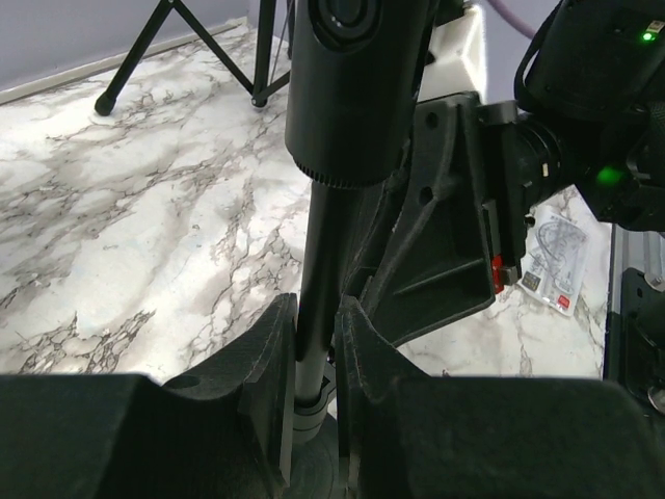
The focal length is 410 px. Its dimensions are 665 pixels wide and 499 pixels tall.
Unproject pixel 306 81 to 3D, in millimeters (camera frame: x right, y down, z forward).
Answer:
(-5, -28, 65)

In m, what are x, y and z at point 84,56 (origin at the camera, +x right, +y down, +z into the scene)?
(-0.348, -0.274, 0.558)

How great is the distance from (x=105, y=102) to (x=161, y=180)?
0.137 m

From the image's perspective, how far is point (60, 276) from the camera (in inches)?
13.33

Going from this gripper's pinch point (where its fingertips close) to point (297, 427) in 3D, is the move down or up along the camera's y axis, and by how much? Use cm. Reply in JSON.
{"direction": "down", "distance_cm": 5.1}

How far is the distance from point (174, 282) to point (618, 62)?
0.345m

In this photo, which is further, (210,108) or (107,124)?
(210,108)

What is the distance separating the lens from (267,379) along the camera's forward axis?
7.7 centimetres

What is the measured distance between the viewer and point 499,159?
18.7 centimetres

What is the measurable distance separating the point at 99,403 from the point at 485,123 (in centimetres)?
18.6

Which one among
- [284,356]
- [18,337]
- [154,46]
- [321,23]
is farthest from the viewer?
[154,46]

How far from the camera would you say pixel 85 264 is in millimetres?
350

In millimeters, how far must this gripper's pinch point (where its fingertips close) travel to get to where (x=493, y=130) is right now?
114

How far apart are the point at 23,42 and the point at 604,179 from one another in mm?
627

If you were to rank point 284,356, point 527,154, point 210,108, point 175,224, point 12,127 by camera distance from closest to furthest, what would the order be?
point 284,356 → point 527,154 → point 175,224 → point 12,127 → point 210,108

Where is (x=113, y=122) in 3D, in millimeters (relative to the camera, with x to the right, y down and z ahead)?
(-268, -160, 486)

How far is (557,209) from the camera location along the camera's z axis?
0.573m

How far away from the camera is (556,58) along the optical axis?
8.11 inches

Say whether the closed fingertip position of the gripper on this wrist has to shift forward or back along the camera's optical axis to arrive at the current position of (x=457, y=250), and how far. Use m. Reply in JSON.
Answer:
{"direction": "forward", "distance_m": 0.050}

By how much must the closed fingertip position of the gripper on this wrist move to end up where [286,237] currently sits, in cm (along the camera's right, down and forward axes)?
(-4.5, -3.6, 27.5)

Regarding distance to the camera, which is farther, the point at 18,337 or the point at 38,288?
the point at 38,288

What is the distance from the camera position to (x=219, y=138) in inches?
20.04

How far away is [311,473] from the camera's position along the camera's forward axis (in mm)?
264

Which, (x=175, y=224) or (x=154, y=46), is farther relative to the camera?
(x=154, y=46)

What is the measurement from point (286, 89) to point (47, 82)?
1.028 ft

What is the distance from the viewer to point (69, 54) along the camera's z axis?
0.540m

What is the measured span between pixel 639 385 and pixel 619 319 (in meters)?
0.085
